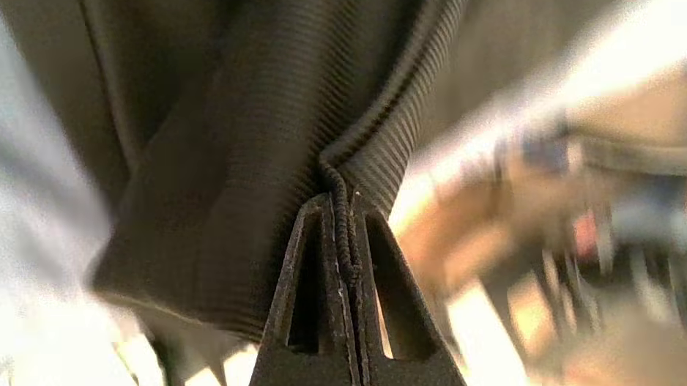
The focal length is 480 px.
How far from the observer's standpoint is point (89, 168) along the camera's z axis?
0.687 ft

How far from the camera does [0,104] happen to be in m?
0.179

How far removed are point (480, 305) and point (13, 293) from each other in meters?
0.416

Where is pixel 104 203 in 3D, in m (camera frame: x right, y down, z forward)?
(-0.115, 0.005, 0.220)

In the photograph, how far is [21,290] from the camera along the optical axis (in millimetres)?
209

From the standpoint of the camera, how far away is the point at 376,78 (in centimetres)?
15.8

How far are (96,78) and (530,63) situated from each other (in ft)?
0.876

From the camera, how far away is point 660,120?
1.330 metres

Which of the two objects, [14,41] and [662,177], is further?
[662,177]

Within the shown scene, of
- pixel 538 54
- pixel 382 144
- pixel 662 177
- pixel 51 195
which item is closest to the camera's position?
pixel 382 144

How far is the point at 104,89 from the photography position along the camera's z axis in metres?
0.196

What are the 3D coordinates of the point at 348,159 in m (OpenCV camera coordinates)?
(0.001, -0.010, 0.142)

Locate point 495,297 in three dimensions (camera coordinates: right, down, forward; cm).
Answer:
(15.5, 10.9, 51.0)

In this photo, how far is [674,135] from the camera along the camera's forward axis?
131.9 cm

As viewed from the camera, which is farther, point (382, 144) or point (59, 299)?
point (59, 299)

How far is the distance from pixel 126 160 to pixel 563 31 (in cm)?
28.9

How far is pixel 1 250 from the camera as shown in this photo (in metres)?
0.195

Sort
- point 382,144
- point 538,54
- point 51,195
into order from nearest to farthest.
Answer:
point 382,144, point 51,195, point 538,54

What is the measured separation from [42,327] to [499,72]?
1.000 feet

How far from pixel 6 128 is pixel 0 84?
1.7cm

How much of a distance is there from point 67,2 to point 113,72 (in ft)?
0.096

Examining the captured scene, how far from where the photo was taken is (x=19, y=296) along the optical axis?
0.686 ft
